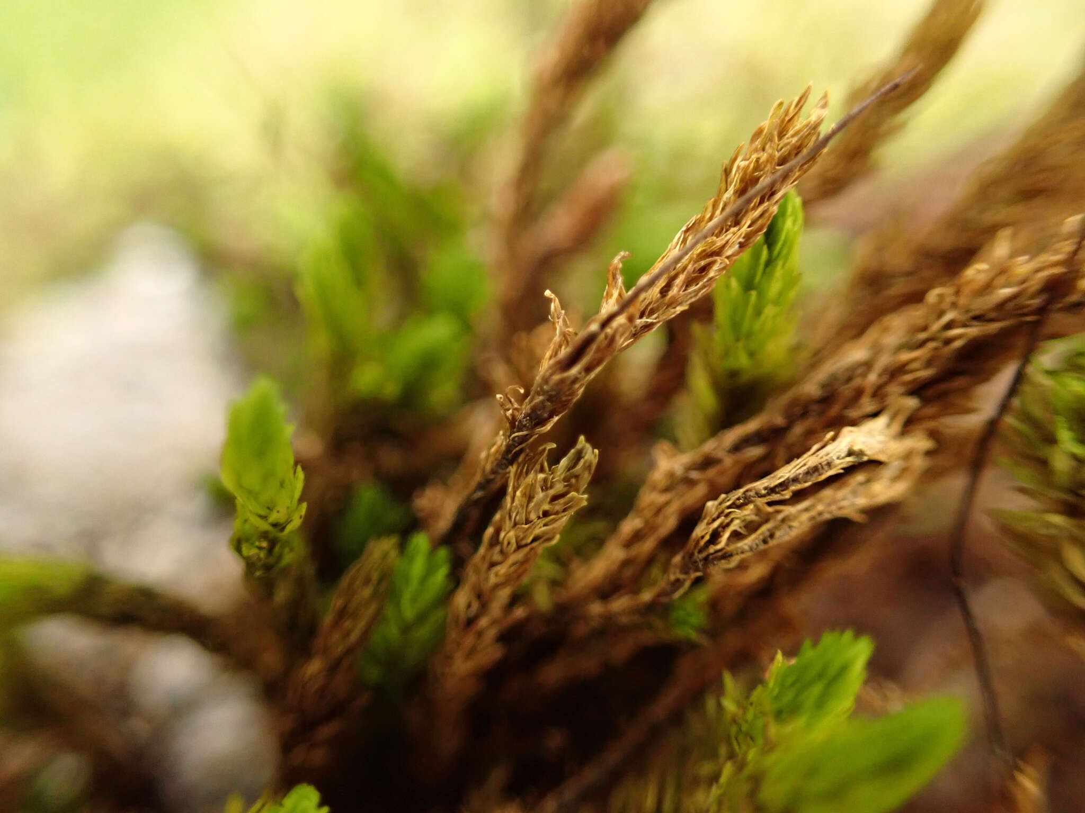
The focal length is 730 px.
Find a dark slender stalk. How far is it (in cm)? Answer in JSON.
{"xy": [959, 559], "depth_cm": 2.3}
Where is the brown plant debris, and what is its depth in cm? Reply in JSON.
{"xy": [661, 285], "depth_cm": 1.8}
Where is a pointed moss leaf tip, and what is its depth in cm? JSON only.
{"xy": [747, 331], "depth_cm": 2.2}
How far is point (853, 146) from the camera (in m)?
0.024
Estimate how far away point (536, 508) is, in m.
0.019
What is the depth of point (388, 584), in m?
0.023
